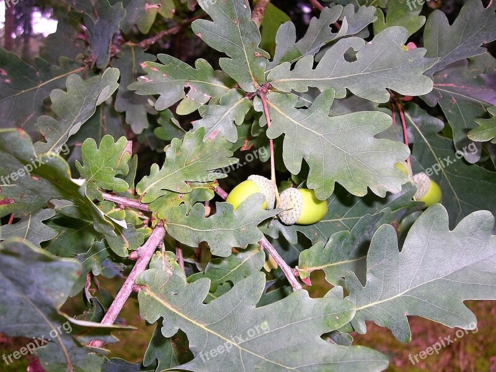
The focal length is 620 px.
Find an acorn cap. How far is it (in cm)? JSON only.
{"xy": [290, 206], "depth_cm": 29.3}
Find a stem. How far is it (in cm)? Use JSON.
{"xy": [131, 278], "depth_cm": 26.4}
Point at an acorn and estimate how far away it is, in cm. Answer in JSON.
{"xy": [301, 206], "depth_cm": 29.3}
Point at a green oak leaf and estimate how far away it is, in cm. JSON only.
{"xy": [361, 71], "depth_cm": 28.5}
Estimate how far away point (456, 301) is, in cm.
26.0
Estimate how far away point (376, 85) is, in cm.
28.1
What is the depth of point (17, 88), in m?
0.375
